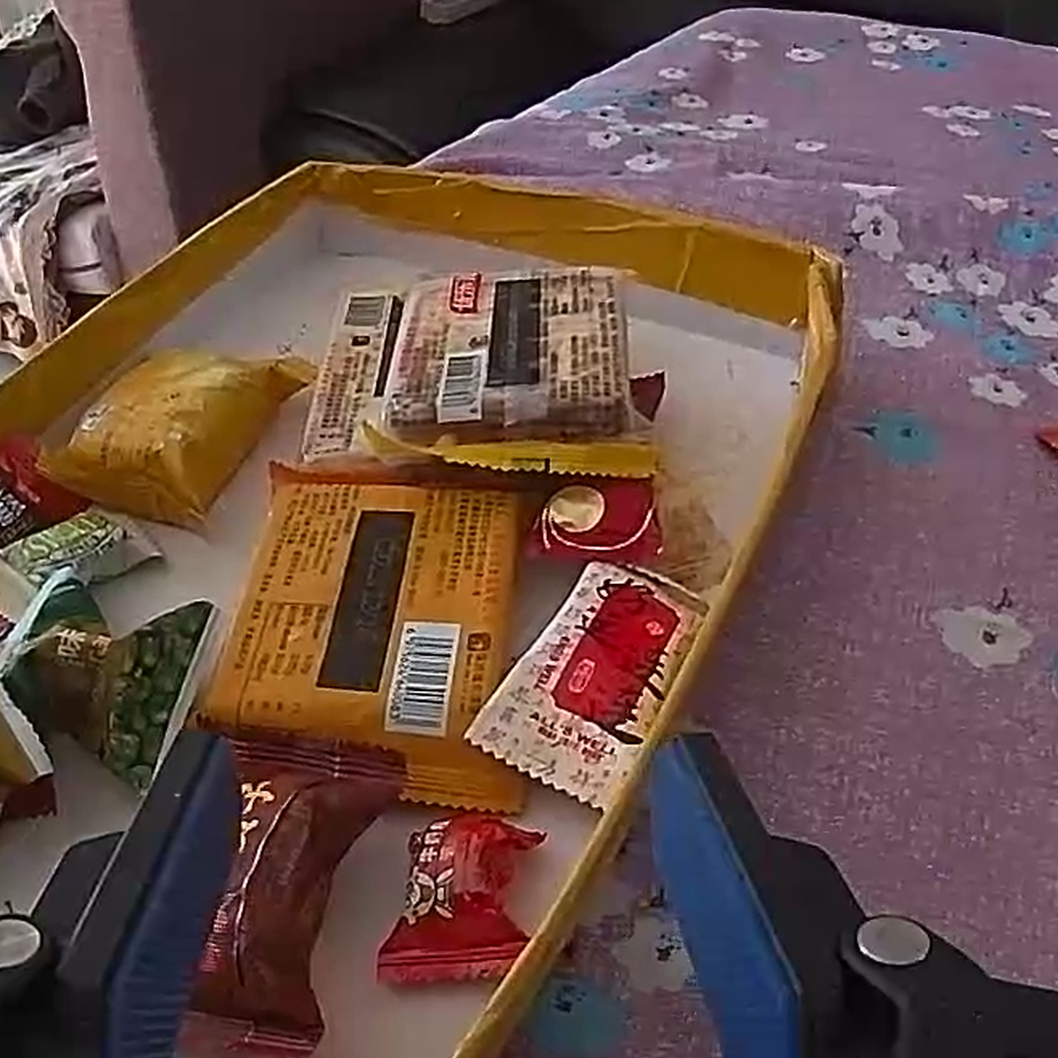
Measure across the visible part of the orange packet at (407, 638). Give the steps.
Physical size ~ 6.9 cm
Edges: (234, 619), (507, 650)
Size in the image = sqrt((507 - 234)**2 + (650 - 619)**2) = 275 px
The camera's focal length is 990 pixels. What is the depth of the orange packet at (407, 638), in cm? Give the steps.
Depth = focal length * physical size / size in the image = 990 * 6.9 / 275 = 24.8 cm
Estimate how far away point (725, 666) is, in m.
0.246
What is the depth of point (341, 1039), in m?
0.178
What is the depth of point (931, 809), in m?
0.204
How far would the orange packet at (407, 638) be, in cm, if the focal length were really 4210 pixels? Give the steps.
Depth = focal length * physical size / size in the image = 4210 * 6.9 / 275 = 105.6 cm
